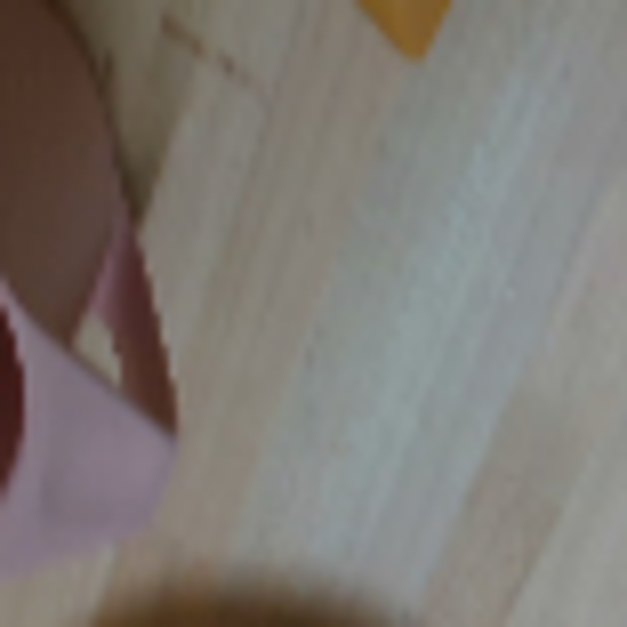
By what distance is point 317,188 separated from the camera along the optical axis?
316mm

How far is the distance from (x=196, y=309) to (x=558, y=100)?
12.6cm

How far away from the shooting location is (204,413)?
0.341 metres

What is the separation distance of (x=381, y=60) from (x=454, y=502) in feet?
0.389

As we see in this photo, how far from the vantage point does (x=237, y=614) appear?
0.364 metres

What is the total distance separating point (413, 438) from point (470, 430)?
19 mm

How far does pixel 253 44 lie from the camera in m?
0.304

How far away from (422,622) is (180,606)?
0.290 feet

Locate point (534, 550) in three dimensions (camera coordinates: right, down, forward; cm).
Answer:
(7.9, 6.4, 34.8)

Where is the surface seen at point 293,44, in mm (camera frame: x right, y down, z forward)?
(-6, -61, 304)

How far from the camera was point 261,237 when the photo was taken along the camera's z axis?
321 mm

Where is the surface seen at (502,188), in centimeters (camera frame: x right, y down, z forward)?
(6.0, -3.0, 31.2)

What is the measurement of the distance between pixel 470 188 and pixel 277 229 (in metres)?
0.062

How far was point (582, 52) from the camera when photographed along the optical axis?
29.8cm

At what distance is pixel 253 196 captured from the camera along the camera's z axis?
1.041 feet

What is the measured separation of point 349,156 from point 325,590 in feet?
0.399

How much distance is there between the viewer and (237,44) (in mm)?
304

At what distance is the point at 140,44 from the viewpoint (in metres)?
0.306
